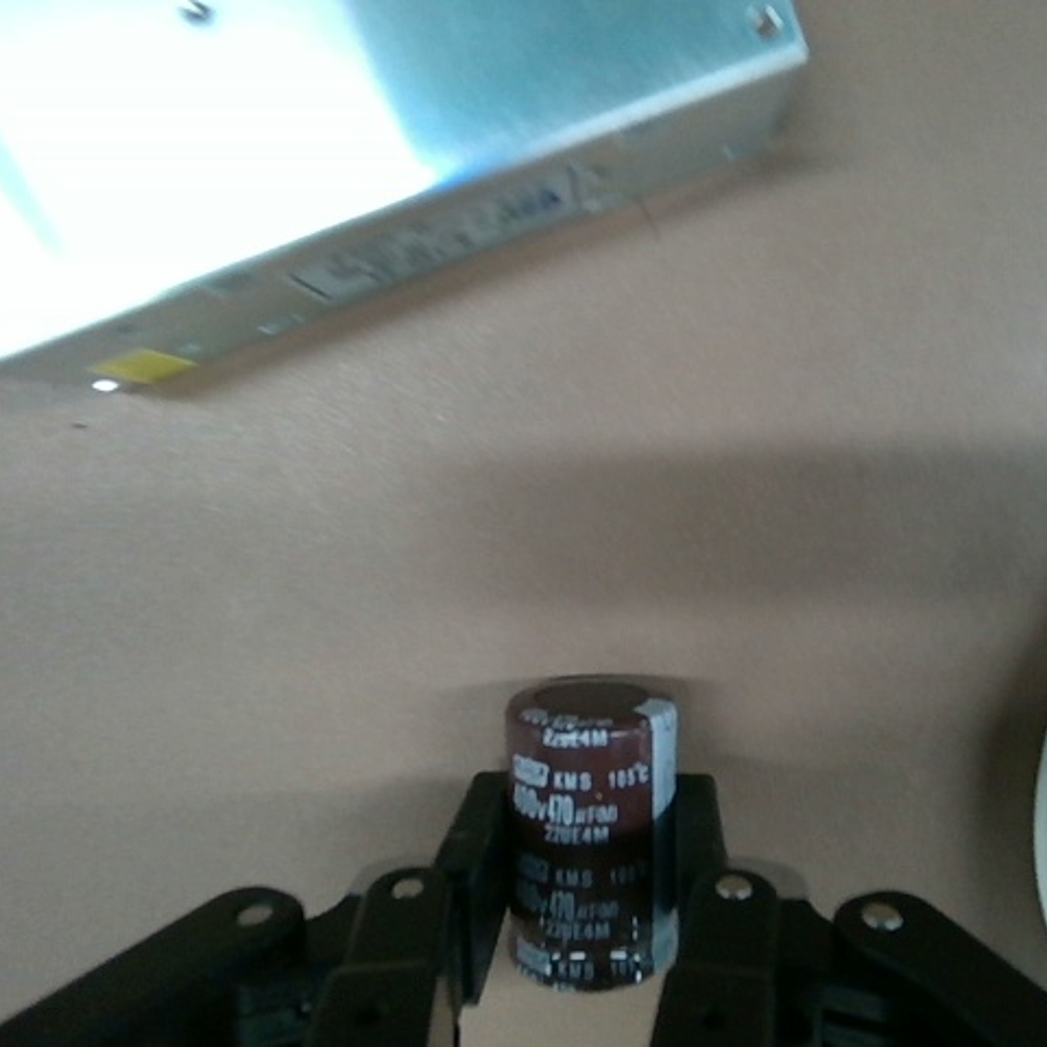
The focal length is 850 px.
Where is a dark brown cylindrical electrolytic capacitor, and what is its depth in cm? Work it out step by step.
Location: (590, 740)
Edge pixels: (592, 679), (592, 989)
Size in the image = 989 - 679 = 310 px
Real size ≈ 5.2 cm
Distance = focal length * real size / size in the image = 850 * 5.2 / 310 = 14.3 cm
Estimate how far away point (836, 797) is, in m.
0.170
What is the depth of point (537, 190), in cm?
13.5
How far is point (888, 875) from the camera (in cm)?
17.1
